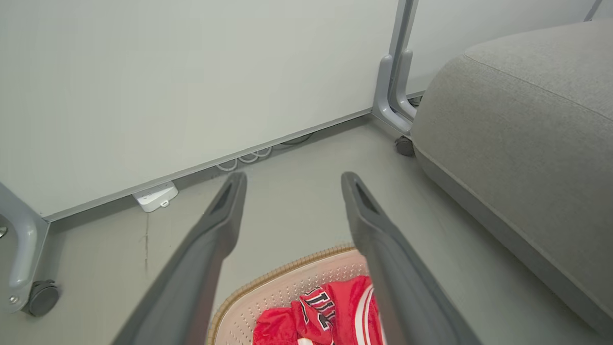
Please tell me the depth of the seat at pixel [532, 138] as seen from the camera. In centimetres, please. 37.3cm, roughly.
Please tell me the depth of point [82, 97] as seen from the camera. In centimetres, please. 42.7cm, roughly.
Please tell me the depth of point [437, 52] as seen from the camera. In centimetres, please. 79.2cm, roughly.
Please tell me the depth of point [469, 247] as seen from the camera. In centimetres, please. 55.1cm, roughly.
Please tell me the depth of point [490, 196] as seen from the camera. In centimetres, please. 46.3cm, roughly.
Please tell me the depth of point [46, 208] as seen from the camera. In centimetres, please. 52.2cm, roughly.
